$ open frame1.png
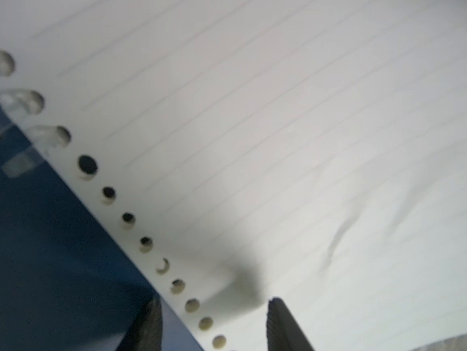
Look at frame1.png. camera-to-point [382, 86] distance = 8.6 centimetres.
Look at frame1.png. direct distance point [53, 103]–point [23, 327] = 6.7 centimetres.
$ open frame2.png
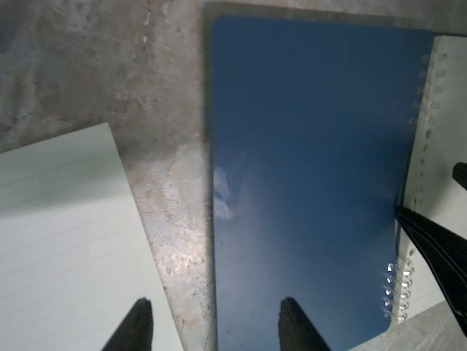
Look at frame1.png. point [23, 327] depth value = 8.5 centimetres.
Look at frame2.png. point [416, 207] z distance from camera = 22.8 centimetres.
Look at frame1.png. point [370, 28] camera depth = 7.8 centimetres.
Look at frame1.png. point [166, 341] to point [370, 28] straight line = 12.1 centimetres.
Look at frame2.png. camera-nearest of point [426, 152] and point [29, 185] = Point [29, 185].
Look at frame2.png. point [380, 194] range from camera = 20.6 centimetres.
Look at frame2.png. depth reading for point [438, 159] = 22.5 centimetres.
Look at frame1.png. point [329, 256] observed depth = 11.0 centimetres.
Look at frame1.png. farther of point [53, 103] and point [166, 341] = Point [166, 341].
